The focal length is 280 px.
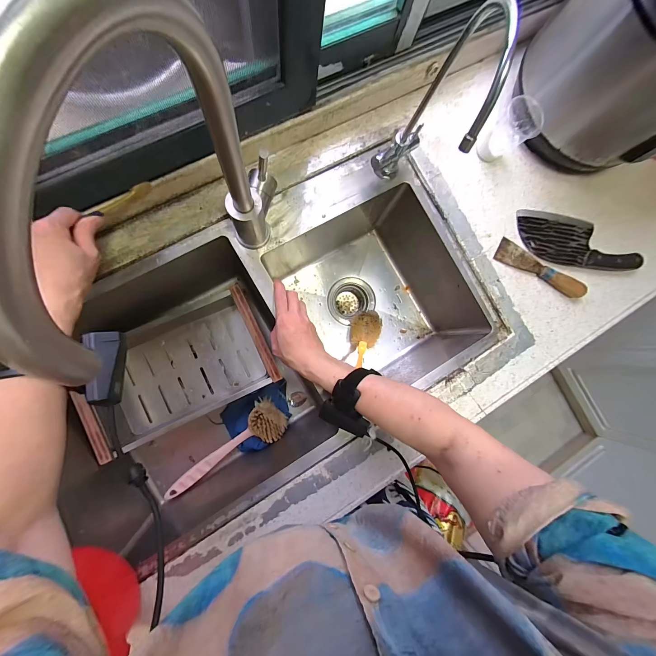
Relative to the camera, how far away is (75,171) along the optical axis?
310 millimetres

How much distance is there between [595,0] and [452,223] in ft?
1.067

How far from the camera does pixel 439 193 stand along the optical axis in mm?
502

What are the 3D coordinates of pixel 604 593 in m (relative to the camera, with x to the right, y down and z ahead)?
(0.155, 0.149, 0.160)

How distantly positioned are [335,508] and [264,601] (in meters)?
0.234

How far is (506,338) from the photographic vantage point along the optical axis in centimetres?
51.0

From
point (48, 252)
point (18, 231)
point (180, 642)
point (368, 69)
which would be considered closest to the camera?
point (18, 231)

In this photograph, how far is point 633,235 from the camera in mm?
566

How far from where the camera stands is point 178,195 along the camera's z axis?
1.409 ft

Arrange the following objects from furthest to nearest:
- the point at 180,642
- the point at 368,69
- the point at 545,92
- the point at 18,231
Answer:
1. the point at 545,92
2. the point at 368,69
3. the point at 180,642
4. the point at 18,231

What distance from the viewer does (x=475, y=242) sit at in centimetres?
50.7

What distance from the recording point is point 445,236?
0.505 m

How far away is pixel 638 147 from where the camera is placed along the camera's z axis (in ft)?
1.511

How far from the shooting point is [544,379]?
63.05 inches

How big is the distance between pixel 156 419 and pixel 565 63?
94.5 centimetres

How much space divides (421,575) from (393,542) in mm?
49

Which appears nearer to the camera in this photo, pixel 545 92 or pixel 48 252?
pixel 48 252

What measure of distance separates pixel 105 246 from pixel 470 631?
1.875 feet

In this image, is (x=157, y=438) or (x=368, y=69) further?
(x=157, y=438)

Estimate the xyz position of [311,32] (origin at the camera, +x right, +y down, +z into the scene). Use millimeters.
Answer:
(-18, -323, 312)

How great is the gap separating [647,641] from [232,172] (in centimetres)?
42.4

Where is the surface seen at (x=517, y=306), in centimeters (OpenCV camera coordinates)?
(34.4, -4.0, 51.6)

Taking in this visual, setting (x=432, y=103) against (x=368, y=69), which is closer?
(x=368, y=69)
